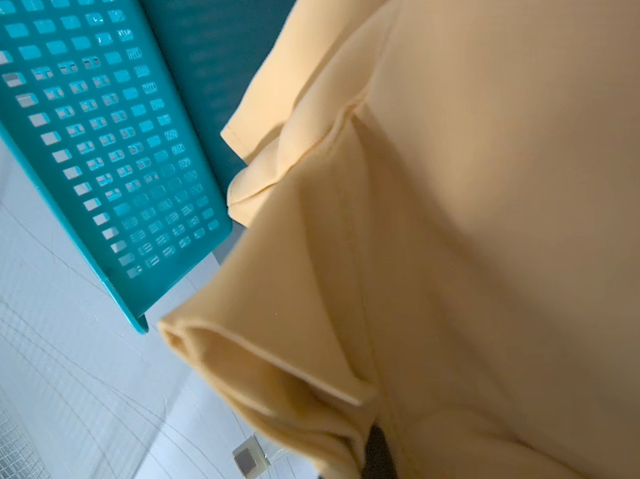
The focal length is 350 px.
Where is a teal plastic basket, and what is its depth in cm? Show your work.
Location: (35, 23)
Opposite edges: (7, 143), (155, 41)
Span in pixels = √((155 - 7)² + (143 - 41)²) = 180 px
Physical span ≈ 10.9 cm
Distance = focal length · physical span / span in pixels = 350 · 10.9 / 180 = 21.2 cm
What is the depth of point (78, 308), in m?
0.534
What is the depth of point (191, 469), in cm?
58.7
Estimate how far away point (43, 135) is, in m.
0.203
